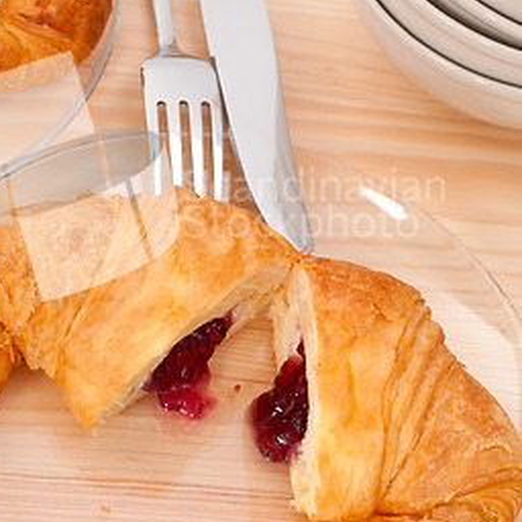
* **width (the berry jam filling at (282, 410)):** 17 mm
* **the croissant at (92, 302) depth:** 528 mm
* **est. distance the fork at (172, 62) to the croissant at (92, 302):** 106 mm
